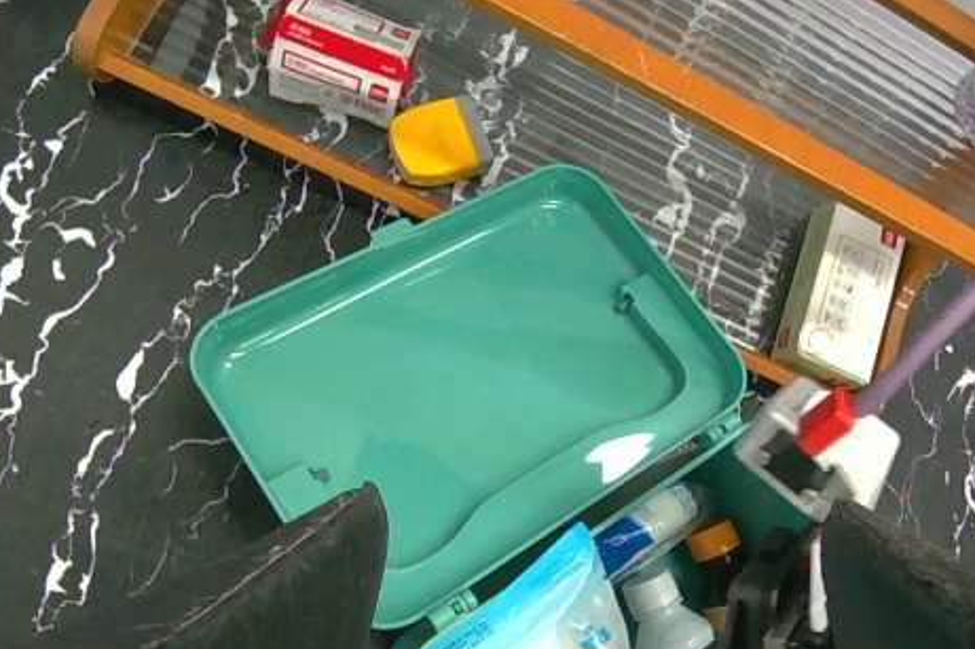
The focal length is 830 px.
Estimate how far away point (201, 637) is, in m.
0.085
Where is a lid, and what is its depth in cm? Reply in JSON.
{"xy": [504, 360], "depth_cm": 39.8}
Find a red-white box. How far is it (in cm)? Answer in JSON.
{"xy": [339, 56], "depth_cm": 44.6}
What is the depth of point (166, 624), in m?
0.086
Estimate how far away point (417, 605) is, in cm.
33.1
